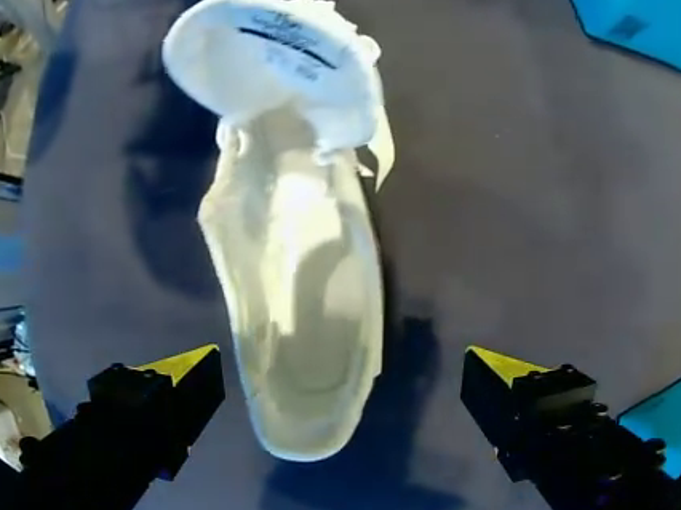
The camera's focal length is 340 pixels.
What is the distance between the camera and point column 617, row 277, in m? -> 0.235 metres
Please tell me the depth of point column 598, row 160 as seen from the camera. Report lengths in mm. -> 234 millimetres
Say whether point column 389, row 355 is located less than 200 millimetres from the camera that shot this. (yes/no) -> no
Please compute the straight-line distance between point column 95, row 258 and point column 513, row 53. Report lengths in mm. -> 425 millimetres
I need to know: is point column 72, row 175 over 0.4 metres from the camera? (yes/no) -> no
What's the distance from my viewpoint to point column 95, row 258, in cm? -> 24.7 centimetres
